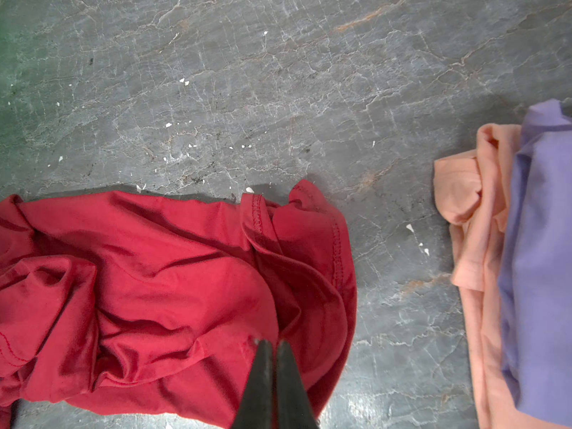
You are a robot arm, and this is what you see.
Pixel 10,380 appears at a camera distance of 21.1 cm.
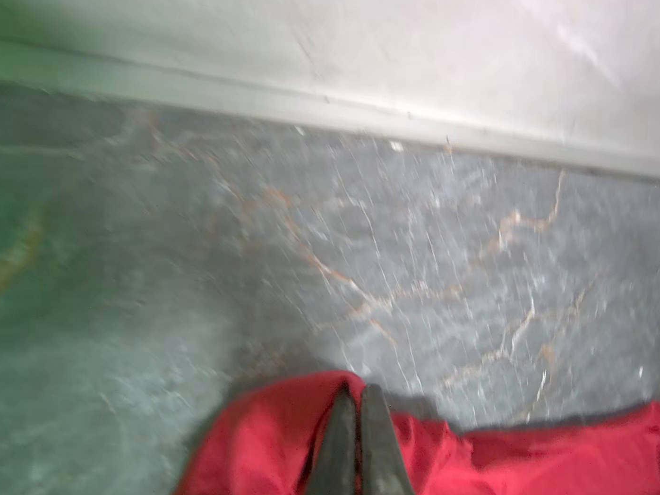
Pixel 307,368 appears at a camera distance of 16.4 cm.
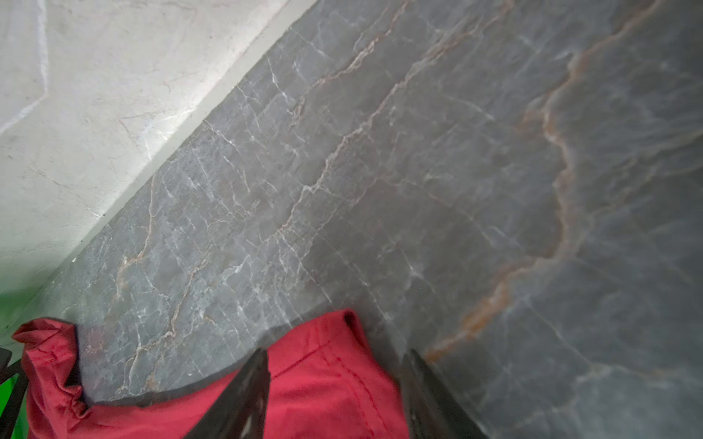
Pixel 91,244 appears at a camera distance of 23.6 cm.
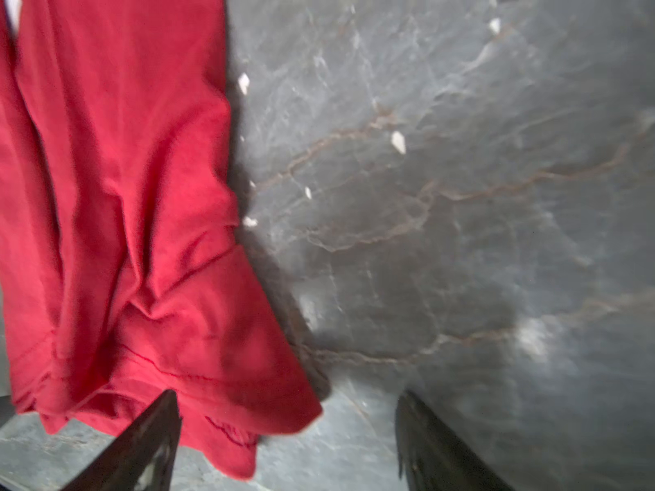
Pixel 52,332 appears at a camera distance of 14.0 cm.
